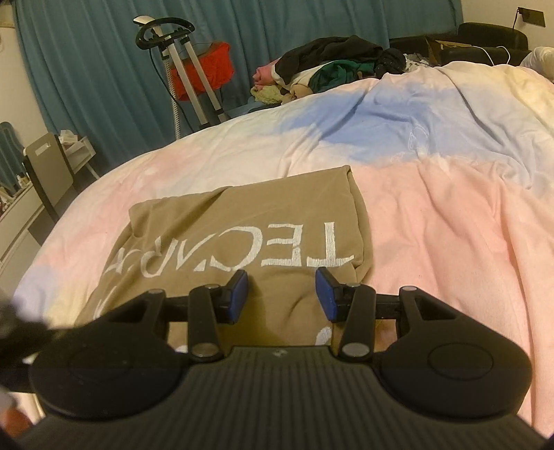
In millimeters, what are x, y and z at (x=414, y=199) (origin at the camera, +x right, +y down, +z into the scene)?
(131, -15, 227)

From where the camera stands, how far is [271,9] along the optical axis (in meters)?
1.112

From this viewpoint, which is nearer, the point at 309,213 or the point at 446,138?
the point at 309,213

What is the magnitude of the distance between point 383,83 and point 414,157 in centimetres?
25.7

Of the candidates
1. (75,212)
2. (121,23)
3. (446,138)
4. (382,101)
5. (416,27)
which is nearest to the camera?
(446,138)

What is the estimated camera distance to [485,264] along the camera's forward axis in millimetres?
144

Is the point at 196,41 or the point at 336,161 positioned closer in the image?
the point at 336,161

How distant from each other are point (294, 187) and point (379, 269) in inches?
3.85

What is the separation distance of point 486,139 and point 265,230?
311 mm

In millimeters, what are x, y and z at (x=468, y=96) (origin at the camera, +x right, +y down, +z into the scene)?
(322, -204, 319)

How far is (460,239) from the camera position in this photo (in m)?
0.172

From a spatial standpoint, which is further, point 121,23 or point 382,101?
point 121,23

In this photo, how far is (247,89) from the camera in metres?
1.377

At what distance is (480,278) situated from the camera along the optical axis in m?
0.139

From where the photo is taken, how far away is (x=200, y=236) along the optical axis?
8.13 inches

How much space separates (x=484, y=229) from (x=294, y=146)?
26.7cm

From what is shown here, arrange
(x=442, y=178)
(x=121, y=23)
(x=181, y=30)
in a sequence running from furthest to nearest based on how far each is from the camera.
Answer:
(x=121, y=23) → (x=181, y=30) → (x=442, y=178)

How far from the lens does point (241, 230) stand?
0.196 meters

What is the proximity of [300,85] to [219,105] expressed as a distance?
40.8cm

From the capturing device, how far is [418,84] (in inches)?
15.61

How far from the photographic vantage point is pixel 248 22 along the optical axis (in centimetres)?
115.3

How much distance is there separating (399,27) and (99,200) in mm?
1758

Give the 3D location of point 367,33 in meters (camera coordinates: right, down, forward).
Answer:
(0.519, -1.090, 1.204)
